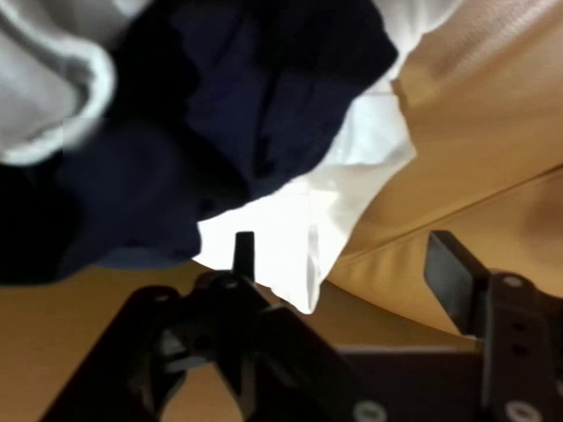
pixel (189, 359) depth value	11.6 cm
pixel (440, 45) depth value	22.0 cm
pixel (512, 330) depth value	9.7 cm
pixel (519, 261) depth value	44.6 cm
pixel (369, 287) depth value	55.9 cm
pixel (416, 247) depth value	44.2 cm
